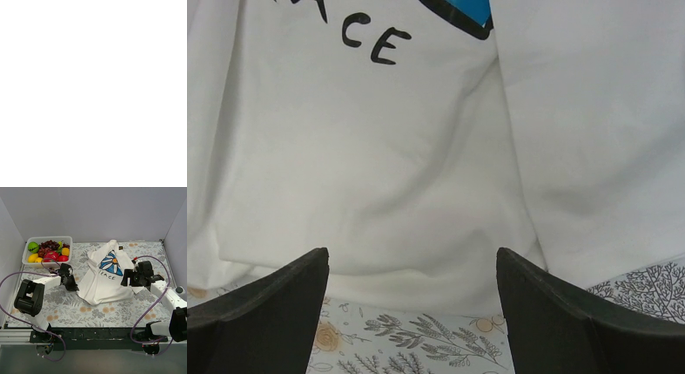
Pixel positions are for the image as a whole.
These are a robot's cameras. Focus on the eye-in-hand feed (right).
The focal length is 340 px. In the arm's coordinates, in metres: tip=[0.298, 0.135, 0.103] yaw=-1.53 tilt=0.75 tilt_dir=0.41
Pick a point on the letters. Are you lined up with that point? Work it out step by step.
Letters: pixel (378, 48)
Where the gripper would land if lowered vertically: (454, 220)
Error right in the image ~ -0.053 m
Error up in the image ~ 0.112 m
Image right, in the arm's axes = (cos(yaw), sin(yaw)) = (cos(-1.53), sin(-1.53)) = (0.041, -0.999)
Image up, in the arm's axes = (-sin(yaw), cos(yaw)) = (0.999, 0.041)
Move = error right * image right + error up * image up = -0.053 * (0.041, -0.999) + 0.112 * (0.999, 0.041) = (0.110, 0.058) m
Goal = tip + move = (0.298, 0.135) + (0.110, 0.058) = (0.408, 0.193) m
Distance to move = sqrt(0.110**2 + 0.058**2) = 0.124 m
Lined up (within 0.02 m)? 0.124 >= 0.02, so no
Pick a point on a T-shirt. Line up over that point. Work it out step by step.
T-shirt: pixel (372, 174)
Where the gripper would land if lowered vertically: (454, 220)
Error right in the image ~ -0.062 m
Error up in the image ~ 0.029 m
Image right, in the arm's axes = (cos(yaw), sin(yaw)) = (cos(-1.53), sin(-1.53)) = (0.041, -0.999)
Image up, in the arm's axes = (-sin(yaw), cos(yaw)) = (0.999, 0.041)
Move = error right * image right + error up * image up = -0.062 * (0.041, -0.999) + 0.029 * (0.999, 0.041) = (0.026, 0.063) m
Goal = tip + move = (0.298, 0.135) + (0.026, 0.063) = (0.324, 0.198) m
Distance to move = sqrt(0.026**2 + 0.063**2) = 0.068 m
Lined up before the move (within 0.02 m)? 0.068 >= 0.02, so no
